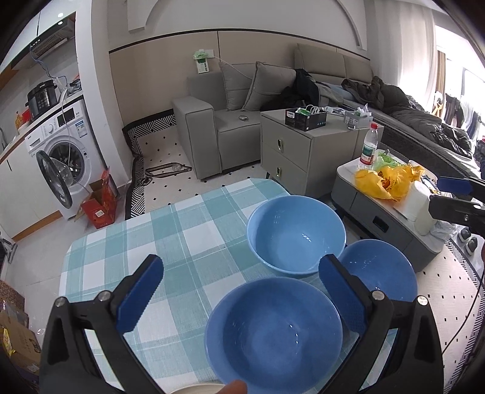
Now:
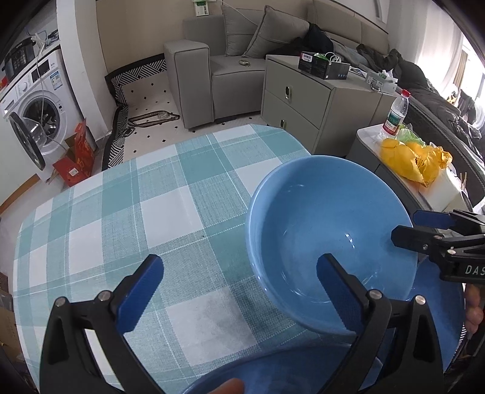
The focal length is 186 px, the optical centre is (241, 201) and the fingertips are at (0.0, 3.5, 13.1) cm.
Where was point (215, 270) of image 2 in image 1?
[234, 269]
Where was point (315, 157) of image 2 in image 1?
[287, 196]
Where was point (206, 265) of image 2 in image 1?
[228, 266]
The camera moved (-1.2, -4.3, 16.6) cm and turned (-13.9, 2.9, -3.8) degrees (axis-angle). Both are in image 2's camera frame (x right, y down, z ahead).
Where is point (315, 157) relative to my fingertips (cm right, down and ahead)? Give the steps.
In image 1: (287, 196)
Lens distortion: too large to triangulate
Depth by eye ≈ 17.2 cm
Right of the camera ≈ 7.4 cm
Down from the camera ≈ -4.5 cm
From the fingertips = (right, down, depth) − fingertips = (7.4, -4.5, 17.2) − (0.0, 3.5, 13.1) = (7.4, -8.0, 4.1) cm
Between the fingers? no
